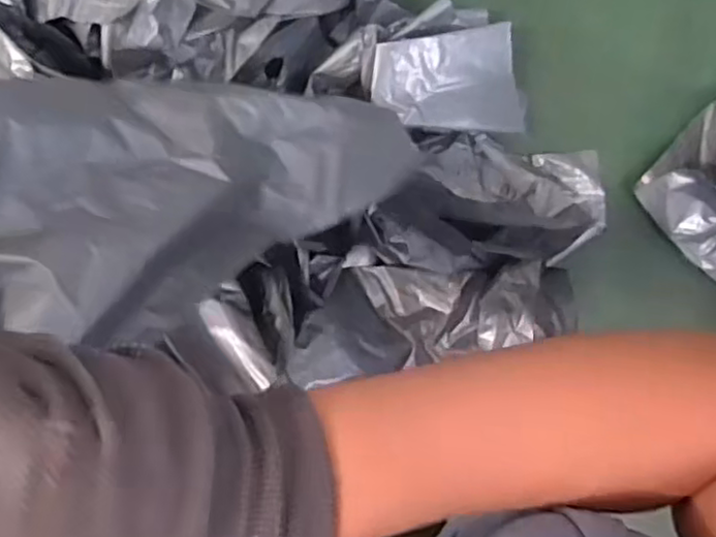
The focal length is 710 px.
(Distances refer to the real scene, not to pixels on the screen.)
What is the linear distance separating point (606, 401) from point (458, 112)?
0.33 metres

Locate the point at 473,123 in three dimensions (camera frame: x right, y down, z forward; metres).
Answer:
(0.096, -0.121, 0.569)

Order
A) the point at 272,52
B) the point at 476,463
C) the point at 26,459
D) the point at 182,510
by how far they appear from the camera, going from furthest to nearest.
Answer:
the point at 272,52 → the point at 476,463 → the point at 182,510 → the point at 26,459

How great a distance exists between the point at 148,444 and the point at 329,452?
6.7cm

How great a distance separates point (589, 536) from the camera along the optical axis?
0.842 ft

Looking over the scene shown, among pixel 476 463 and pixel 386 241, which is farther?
pixel 386 241

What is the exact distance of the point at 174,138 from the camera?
351mm

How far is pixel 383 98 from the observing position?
522mm

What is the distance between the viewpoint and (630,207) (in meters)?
0.61

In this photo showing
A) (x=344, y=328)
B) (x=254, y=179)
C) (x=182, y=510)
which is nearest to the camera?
(x=182, y=510)

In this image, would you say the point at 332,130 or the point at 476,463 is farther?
the point at 332,130

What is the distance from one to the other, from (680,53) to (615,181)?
0.419 ft

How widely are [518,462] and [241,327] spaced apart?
30.0cm

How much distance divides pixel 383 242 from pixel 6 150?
314 mm

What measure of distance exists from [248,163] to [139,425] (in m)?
0.20

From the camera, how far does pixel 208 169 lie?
34.5 cm

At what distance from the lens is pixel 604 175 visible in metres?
0.62

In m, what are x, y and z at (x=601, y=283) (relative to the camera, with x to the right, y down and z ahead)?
(0.211, 0.011, 0.610)

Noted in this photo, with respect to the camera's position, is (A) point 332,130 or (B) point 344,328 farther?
(B) point 344,328

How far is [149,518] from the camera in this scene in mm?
207

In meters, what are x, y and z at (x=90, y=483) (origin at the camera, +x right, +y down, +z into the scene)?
(-0.071, 0.056, 0.197)

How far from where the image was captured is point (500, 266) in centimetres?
55.4

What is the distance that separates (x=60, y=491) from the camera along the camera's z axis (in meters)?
0.19
